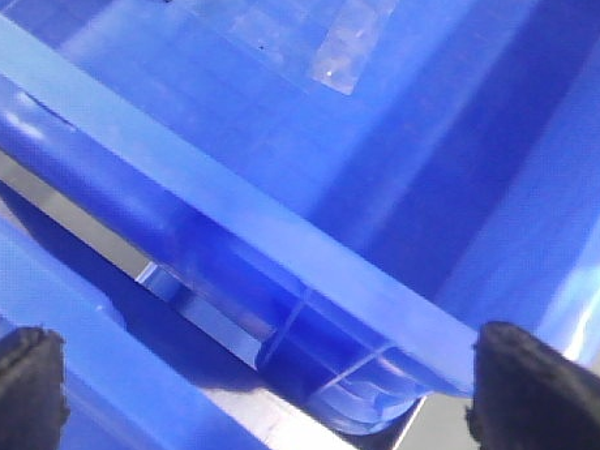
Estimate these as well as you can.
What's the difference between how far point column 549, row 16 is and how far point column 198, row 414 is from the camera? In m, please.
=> about 0.256 m
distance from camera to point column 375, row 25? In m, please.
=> about 0.402 m
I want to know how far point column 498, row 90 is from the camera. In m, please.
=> about 0.392 m
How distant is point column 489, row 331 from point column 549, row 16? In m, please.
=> about 0.372 m
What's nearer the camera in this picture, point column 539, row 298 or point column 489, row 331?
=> point column 489, row 331
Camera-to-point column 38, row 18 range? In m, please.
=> about 0.364 m
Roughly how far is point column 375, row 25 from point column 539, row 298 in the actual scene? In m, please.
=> about 0.261 m
